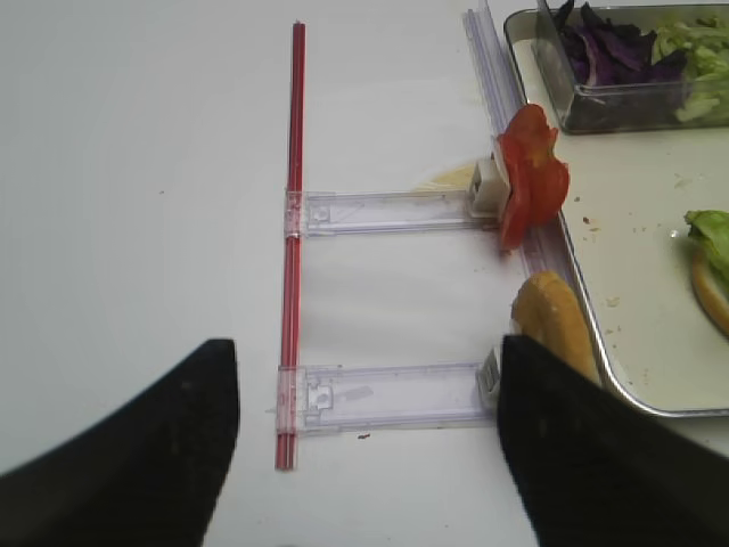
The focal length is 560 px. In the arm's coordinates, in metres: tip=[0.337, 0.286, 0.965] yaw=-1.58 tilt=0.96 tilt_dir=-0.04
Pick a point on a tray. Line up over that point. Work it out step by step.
Tray: at (636, 181)
Where the gripper would land: (350, 521)
Gap right in the image ≈ 0.212 m
Gap up in the image ≈ 0.227 m
Image right, in the arm's axes = (cos(yaw), sin(yaw)) = (cos(-1.58), sin(-1.58)) = (-0.009, -1.000)
Image up, in the arm's axes = (-sin(yaw), cos(yaw)) = (1.000, -0.009)
Move = gap right * image right + gap up * image up = 0.212 * (-0.009, -1.000) + 0.227 * (1.000, -0.009) = (0.225, -0.214) m
Goal = tip + move = (0.337, 0.286) + (0.225, -0.214) = (0.562, 0.072) m
Distance to move = sqrt(0.225^2 + (-0.214)^2) = 0.311 m
Already lined up (within 0.02 m)? 0.311 >= 0.02, so no
